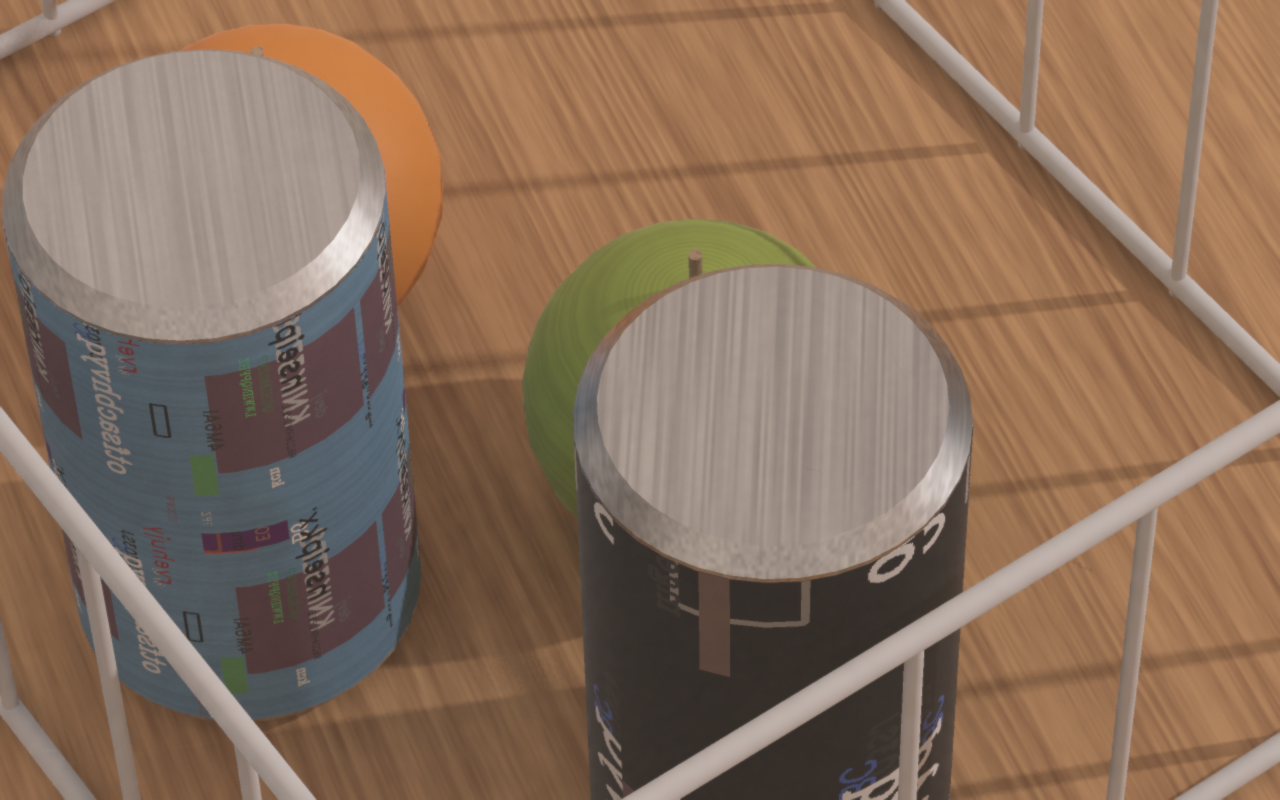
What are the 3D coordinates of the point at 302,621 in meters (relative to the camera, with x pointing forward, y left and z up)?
(0.853, 0.062, -0.040)

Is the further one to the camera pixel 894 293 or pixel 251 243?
pixel 894 293

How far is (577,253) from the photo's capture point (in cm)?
94.8

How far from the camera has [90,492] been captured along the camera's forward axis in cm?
83.1

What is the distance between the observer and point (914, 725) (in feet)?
2.516

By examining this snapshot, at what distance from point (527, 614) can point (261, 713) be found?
56 millimetres

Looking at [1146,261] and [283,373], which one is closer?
[283,373]

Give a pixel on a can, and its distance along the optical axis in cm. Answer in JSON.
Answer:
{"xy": [767, 530], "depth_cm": 75.2}

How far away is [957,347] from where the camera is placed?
0.931 meters

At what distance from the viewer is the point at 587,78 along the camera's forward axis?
0.977m

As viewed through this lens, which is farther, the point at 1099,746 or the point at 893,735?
the point at 1099,746

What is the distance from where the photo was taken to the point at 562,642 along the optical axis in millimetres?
889

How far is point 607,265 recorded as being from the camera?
0.873m

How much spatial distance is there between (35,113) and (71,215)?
0.599ft

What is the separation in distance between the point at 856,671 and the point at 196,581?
0.149 metres

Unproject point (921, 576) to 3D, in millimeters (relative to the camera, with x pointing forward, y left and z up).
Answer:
(768, -46, -29)

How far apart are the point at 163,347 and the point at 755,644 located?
11.2 centimetres

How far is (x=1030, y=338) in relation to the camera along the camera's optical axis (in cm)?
93.2
